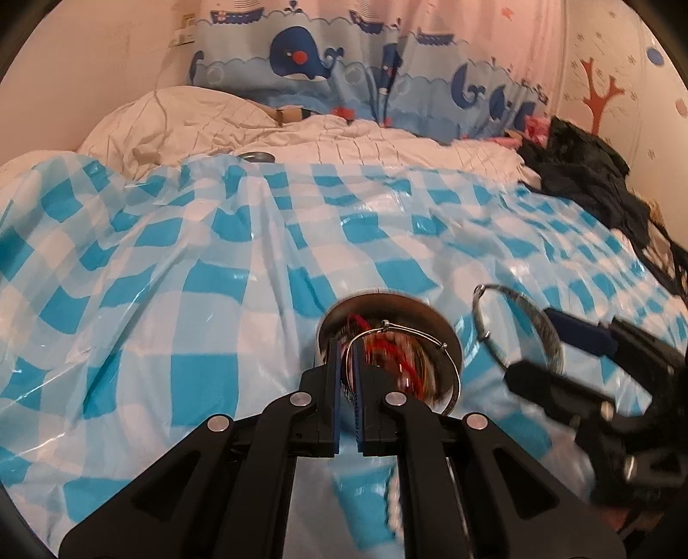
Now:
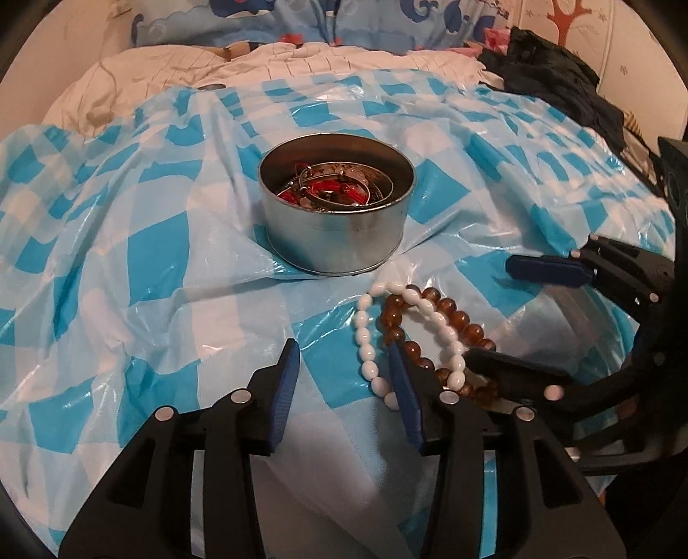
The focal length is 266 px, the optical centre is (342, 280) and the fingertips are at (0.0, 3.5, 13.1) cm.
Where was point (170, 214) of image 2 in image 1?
[219, 350]
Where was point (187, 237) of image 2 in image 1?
[237, 382]
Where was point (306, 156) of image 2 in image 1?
[360, 310]
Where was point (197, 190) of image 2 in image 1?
[245, 319]
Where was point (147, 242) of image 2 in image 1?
[193, 370]
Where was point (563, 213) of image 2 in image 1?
[582, 369]
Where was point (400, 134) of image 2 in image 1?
[448, 275]
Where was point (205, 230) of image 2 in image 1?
[255, 380]
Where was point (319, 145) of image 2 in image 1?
[376, 305]
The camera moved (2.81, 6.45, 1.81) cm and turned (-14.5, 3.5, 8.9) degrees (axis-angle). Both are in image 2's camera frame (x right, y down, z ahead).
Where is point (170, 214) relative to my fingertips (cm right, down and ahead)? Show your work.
Same point in image 1: (219, 350)
Lens distortion: too large to triangulate
Depth ≈ 15.2 cm
Right of the camera ≈ -11.8 cm
Down from the camera ≈ -4.6 cm
Offset = (right, down, depth) − fingertips = (-11.8, -4.6, 15.2) − (0.0, 3.5, 13.1) = (-11.8, -8.1, 2.1) cm
Between the fingers? no
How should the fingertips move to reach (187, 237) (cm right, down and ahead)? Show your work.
Same point in image 1: (237, 382)
Lens distortion: too large to triangulate
Depth ≈ 15.0 cm
Right of the camera ≈ -10.0 cm
Down from the camera ≈ -2.8 cm
Offset = (right, down, depth) − fingertips = (-10.0, -2.8, 15.0) − (0.0, 3.5, 13.1) = (-10.0, -6.3, 1.9) cm
Between the fingers? no
